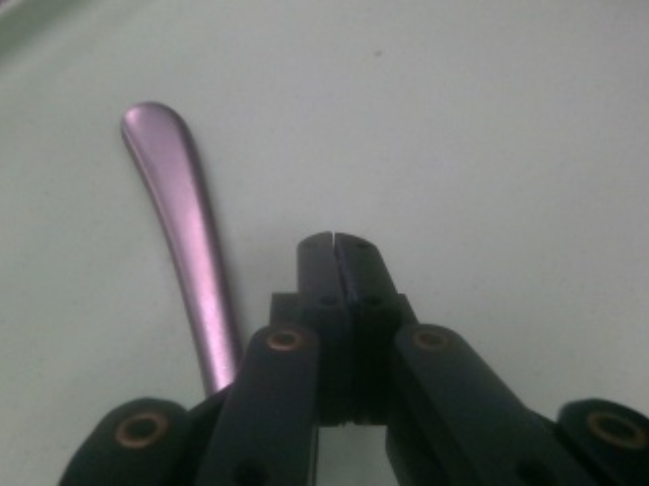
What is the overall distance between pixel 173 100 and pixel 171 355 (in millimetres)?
79

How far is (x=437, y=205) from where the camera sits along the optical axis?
0.458 ft

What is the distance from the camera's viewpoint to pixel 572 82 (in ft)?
0.551

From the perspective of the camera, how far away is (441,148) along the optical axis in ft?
0.483

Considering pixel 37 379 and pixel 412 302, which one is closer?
pixel 37 379

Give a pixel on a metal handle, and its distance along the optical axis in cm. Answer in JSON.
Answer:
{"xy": [183, 244], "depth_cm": 12.0}

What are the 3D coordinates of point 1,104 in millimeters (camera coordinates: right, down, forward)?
(-98, -42, 125)

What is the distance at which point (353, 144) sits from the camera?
0.142 metres

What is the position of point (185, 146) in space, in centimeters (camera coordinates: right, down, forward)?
(-4.2, -2.9, 13.0)

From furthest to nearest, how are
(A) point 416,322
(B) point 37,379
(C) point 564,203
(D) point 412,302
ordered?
(C) point 564,203 → (D) point 412,302 → (B) point 37,379 → (A) point 416,322

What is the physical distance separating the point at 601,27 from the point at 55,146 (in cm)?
20.5

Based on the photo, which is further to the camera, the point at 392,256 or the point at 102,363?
the point at 392,256

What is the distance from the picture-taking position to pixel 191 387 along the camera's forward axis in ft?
0.357

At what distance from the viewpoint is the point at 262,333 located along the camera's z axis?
0.237 feet

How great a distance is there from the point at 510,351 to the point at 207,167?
102 mm

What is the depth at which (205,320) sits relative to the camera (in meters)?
0.113

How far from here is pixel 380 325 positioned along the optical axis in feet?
0.257

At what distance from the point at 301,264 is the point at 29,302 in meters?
0.075
